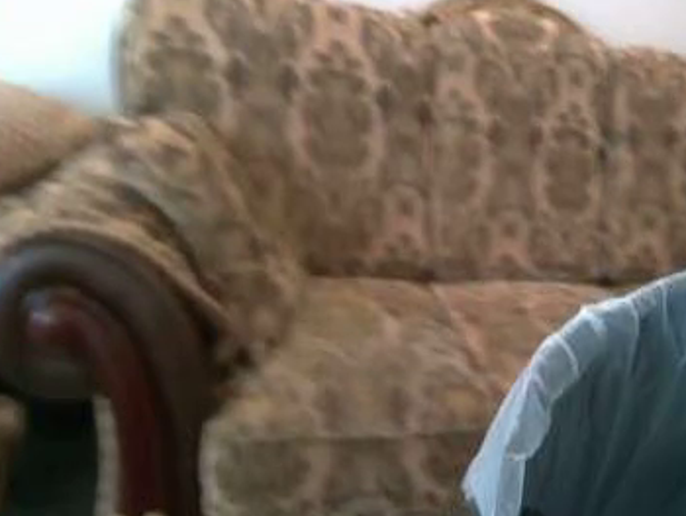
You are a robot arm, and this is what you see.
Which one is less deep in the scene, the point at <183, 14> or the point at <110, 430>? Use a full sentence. The point at <183, 14> and the point at <110, 430> differ in depth, and the closer of them is the point at <110, 430>.
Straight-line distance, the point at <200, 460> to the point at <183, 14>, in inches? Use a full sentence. distance from the point at <200, 460> to the point at <183, 14> is roughly 32.8 inches
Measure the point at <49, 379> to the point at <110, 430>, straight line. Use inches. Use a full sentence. The Euclidean distance from the point at <49, 379> to the point at <110, 430> measures 4.3 inches.
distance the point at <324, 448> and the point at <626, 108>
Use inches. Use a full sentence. The segment joining the point at <324, 448> and the point at <626, 108> has a length of 49.4 inches.
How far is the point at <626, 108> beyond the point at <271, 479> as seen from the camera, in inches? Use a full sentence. The depth of the point at <626, 108> exceeds that of the point at <271, 479> by 27.0 inches.
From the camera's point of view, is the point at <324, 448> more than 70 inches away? No.
